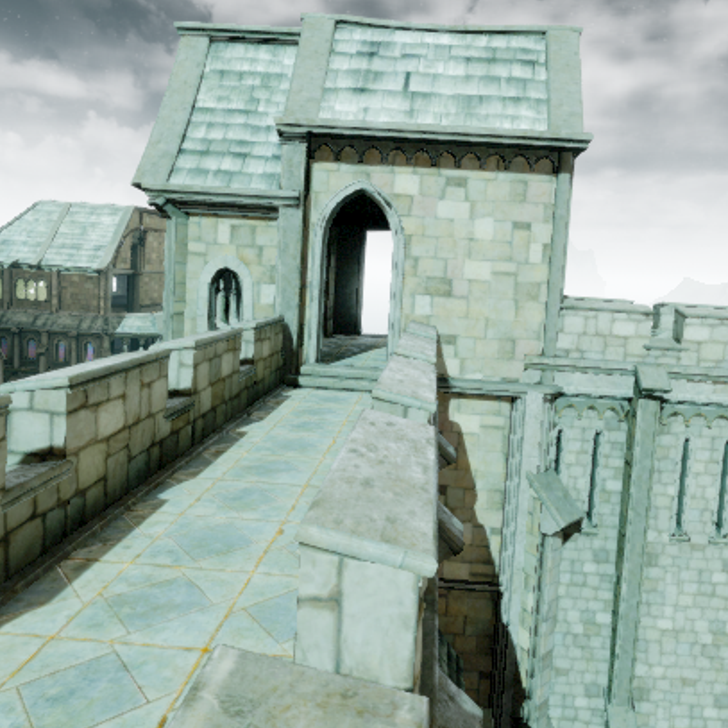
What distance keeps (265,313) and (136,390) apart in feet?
23.0

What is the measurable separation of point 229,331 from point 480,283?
19.8 feet

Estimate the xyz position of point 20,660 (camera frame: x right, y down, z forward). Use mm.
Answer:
(-2294, 1978, 4334)

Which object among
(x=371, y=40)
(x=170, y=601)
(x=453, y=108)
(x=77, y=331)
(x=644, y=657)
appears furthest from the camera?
(x=77, y=331)

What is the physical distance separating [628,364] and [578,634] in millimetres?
6738

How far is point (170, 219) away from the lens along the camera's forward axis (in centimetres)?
1365

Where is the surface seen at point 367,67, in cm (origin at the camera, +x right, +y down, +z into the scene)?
(10, -690, 1272)

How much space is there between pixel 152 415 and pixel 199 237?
24.2ft

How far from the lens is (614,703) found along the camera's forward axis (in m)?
13.9

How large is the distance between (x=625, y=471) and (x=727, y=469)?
2489 millimetres

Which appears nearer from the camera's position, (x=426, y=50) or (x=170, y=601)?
(x=170, y=601)

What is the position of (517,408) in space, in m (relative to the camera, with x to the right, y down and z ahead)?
(3.64, 1.00, 13.25)

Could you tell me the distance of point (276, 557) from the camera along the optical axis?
5.76 meters

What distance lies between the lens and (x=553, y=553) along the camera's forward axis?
1328 centimetres

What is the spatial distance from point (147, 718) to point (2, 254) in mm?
59294

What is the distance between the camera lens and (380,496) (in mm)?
3158

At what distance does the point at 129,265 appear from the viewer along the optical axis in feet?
182

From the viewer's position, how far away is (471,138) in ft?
39.1

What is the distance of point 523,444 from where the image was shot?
13188 mm

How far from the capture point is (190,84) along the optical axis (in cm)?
1418

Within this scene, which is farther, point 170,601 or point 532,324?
point 532,324

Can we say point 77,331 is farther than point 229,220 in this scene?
Yes

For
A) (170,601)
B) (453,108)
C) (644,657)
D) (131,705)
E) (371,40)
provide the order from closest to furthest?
1. (131,705)
2. (170,601)
3. (453,108)
4. (371,40)
5. (644,657)
